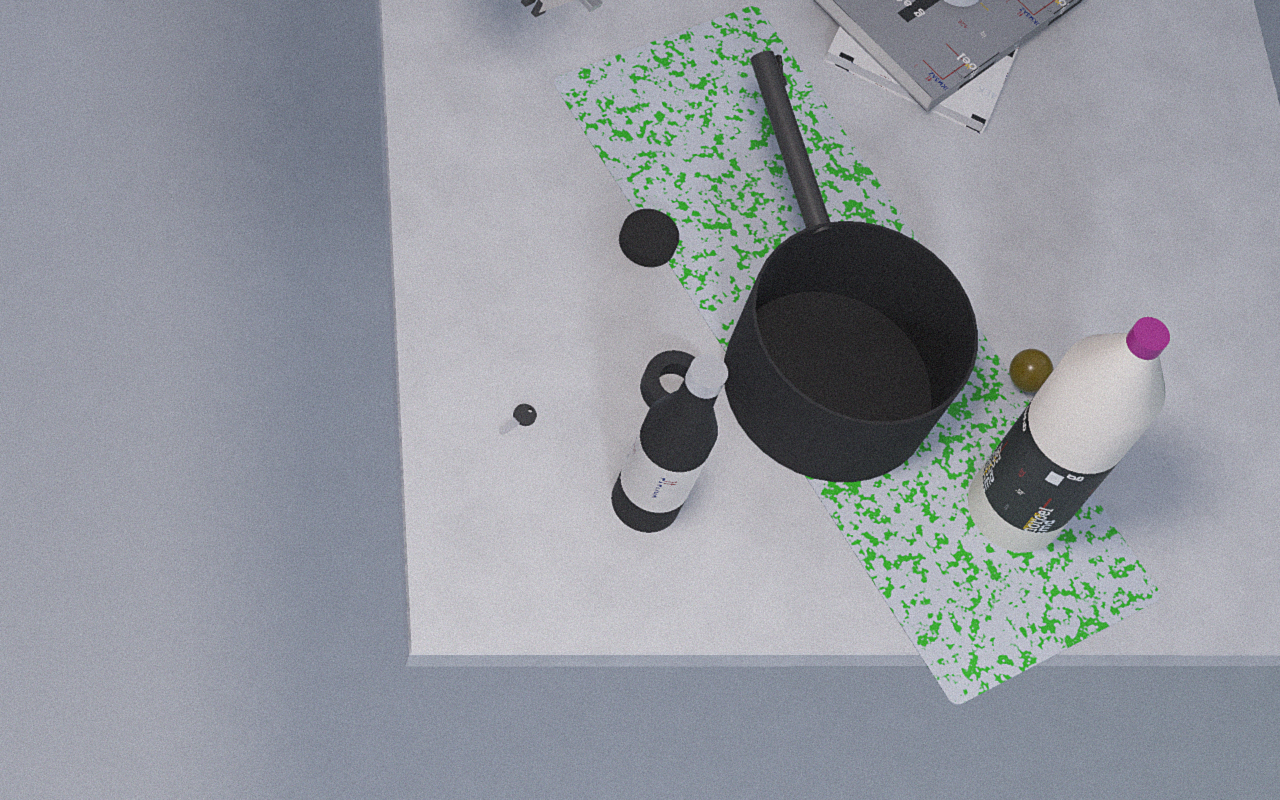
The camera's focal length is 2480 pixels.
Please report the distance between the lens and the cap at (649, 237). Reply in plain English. By my estimate, the cap at (649, 237) is 2.22 m from the camera.
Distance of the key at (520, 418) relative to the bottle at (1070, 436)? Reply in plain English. A string stretched from the bottle at (1070, 436) to the key at (520, 418) would measure 0.47 m.
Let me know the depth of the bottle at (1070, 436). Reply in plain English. Along the camera's viewing axis, the bottle at (1070, 436) is 1.99 m out.
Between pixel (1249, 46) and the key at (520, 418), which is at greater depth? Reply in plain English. Of the pair pixel (1249, 46) and the key at (520, 418), the one farther out is pixel (1249, 46).
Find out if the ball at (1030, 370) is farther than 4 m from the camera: no
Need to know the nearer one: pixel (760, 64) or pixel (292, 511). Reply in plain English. Pixel (760, 64) and pixel (292, 511) differ in depth, and the closer of them is pixel (760, 64).
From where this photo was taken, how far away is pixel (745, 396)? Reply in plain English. The camera sees pixel (745, 396) at a depth of 2.13 m.
